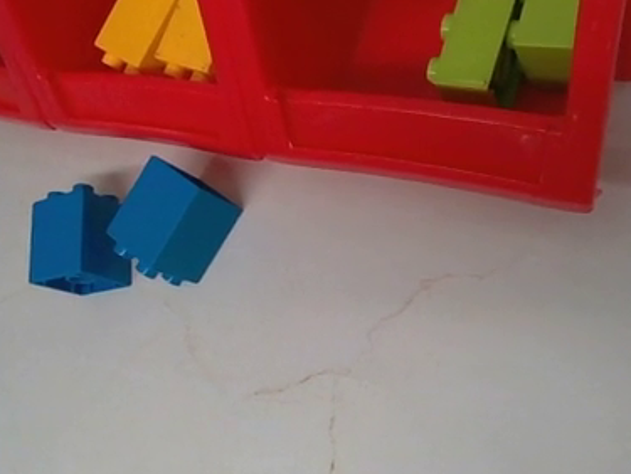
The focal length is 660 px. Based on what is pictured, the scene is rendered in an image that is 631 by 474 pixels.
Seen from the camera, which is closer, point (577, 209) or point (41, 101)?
point (577, 209)

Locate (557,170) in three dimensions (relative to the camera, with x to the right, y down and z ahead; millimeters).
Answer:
(69, -19, 189)

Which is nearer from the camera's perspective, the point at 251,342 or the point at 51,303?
the point at 251,342

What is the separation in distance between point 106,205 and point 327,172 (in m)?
0.104

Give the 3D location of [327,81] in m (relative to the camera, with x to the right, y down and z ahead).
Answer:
(0.005, -0.060, 0.263)

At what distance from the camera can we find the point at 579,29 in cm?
16.4

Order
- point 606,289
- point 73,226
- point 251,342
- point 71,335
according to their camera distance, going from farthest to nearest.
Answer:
point 71,335 > point 73,226 > point 251,342 > point 606,289

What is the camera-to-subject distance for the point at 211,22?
224 millimetres

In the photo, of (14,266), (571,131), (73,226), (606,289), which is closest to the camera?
(571,131)

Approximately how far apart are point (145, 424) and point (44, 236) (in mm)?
95

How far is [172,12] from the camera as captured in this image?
0.291 metres

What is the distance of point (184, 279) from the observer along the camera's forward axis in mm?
291

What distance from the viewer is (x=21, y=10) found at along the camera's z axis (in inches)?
11.14

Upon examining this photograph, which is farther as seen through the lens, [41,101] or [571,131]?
[41,101]

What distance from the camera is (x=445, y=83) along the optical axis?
0.719 ft

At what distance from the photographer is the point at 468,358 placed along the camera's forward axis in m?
0.227

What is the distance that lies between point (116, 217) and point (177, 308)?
0.154 ft

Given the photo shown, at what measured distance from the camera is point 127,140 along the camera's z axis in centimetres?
33.3

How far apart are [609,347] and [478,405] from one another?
4.7cm

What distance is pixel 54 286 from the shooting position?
30.3 centimetres

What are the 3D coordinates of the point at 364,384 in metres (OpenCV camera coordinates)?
(0.018, 0.055, 0.242)

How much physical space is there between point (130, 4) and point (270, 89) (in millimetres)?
105
